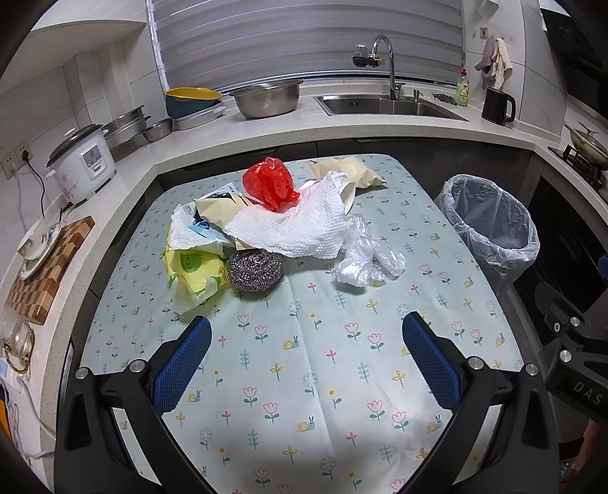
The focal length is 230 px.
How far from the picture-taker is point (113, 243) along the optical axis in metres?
0.401

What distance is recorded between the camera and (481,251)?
1.045 feet

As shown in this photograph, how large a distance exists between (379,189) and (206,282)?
36.5 centimetres

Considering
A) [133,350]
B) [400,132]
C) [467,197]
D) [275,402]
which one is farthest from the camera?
[400,132]

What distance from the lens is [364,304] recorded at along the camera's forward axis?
0.905 feet

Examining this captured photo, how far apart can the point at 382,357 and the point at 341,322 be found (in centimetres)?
6.5

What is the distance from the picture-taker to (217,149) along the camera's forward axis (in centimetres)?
58.4

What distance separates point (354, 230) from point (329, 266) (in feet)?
0.200

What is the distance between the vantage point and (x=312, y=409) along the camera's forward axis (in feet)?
0.643

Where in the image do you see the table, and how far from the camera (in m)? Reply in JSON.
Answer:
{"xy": [304, 380], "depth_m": 0.221}

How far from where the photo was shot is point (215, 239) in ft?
1.027

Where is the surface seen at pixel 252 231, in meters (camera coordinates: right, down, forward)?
(-0.069, -0.020, 0.300)

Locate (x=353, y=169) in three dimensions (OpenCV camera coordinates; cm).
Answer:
(9.1, -14.4, 41.6)

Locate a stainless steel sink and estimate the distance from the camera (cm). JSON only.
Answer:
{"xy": [387, 104], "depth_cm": 92.6}

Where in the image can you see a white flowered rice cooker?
(81, 162)

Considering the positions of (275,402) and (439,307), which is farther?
(439,307)

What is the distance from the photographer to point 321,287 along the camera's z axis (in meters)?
0.303

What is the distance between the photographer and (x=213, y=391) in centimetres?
21.5

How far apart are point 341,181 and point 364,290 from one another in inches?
6.01

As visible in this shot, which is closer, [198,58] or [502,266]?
[502,266]
